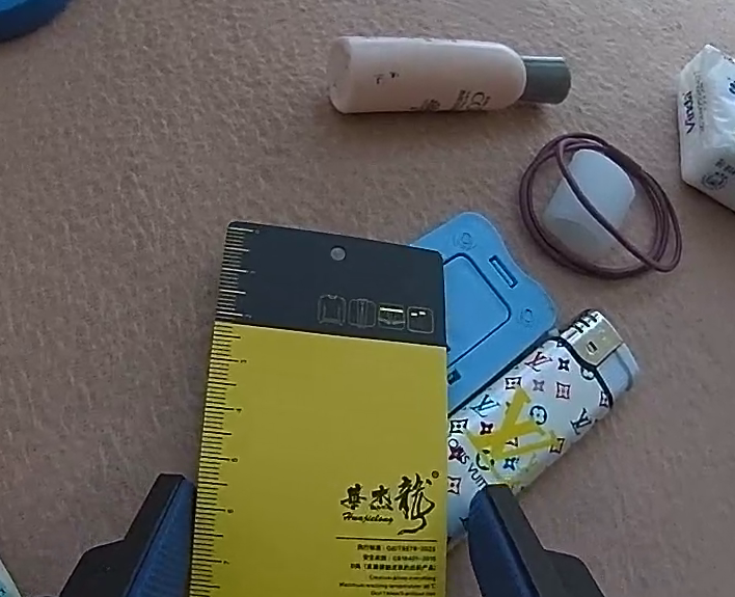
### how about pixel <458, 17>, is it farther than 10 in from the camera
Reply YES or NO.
NO

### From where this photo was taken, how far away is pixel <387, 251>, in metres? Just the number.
0.145

